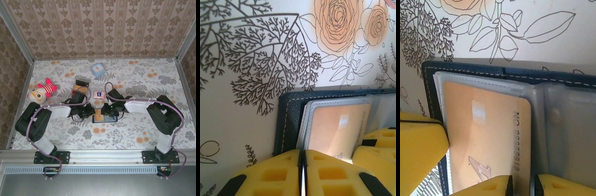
Q1. L/R offset to the thin orange rectangular credit card at (480, 128) from the tips?
A1. 2.0cm to the left to line up with the thin orange rectangular credit card at (480, 128).

Q2. Tell me the up/down offset of the thin orange rectangular credit card at (480, 128) relative to the end effector's line of sight in the wrist image.
A2. Nudge it 1.5cm up.

Q3. What advance is still needed to bring the fingertips level with the thin orange rectangular credit card at (480, 128)?
A3. I'd say 2.0cm.

